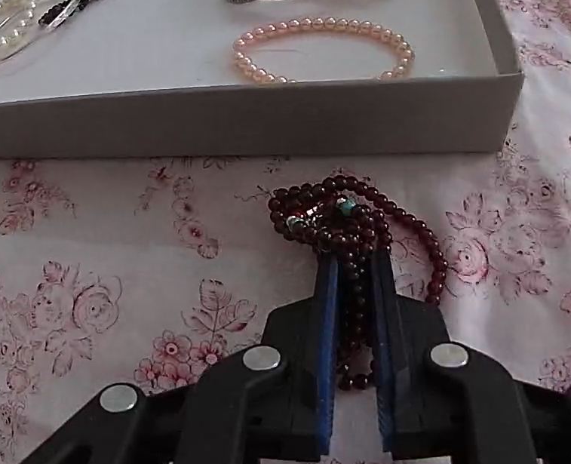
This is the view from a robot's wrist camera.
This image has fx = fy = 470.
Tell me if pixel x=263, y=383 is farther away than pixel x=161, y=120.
nope

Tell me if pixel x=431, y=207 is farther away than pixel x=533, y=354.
yep

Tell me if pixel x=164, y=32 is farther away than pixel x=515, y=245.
yep

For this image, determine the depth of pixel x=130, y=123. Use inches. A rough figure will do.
around 6 inches

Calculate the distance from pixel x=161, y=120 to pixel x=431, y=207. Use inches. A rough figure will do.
around 4 inches

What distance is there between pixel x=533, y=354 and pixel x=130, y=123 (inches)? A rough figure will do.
around 6 inches

